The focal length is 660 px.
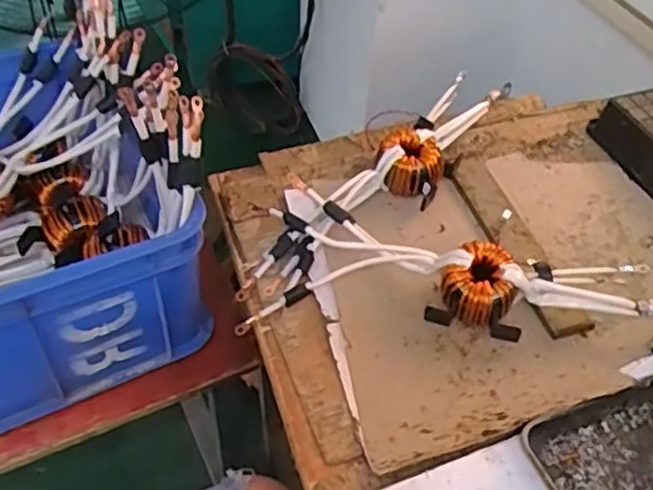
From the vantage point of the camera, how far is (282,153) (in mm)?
923

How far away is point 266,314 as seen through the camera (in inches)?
29.29

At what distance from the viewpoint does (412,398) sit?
2.224ft

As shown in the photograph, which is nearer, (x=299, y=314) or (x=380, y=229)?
(x=299, y=314)

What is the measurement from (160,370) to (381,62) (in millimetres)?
1122

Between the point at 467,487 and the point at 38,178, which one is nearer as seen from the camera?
the point at 467,487

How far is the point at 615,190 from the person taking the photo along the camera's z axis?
0.90 metres

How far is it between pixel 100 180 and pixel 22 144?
0.334ft

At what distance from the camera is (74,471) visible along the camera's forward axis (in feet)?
4.82

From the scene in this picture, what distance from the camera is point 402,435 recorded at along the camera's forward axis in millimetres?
646

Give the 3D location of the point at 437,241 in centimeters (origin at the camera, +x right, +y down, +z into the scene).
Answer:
(14.1, -0.6, 83.7)

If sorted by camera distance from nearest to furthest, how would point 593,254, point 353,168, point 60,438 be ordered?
point 60,438 → point 593,254 → point 353,168

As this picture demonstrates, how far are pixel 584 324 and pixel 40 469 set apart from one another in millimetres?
1198

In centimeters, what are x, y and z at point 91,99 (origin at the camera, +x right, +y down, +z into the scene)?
(-28.3, -17.7, 80.9)

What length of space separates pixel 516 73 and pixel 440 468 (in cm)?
130.1

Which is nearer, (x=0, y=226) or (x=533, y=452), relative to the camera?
(x=533, y=452)

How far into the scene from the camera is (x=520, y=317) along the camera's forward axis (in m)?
0.74

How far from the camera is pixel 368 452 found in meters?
0.63

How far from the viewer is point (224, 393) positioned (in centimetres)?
146.7

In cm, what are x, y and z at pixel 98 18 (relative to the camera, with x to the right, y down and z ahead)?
(-28.3, -28.3, 82.6)

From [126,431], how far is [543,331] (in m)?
1.03

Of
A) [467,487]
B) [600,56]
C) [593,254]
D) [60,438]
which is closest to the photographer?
[467,487]

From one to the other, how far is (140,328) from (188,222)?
15.2cm
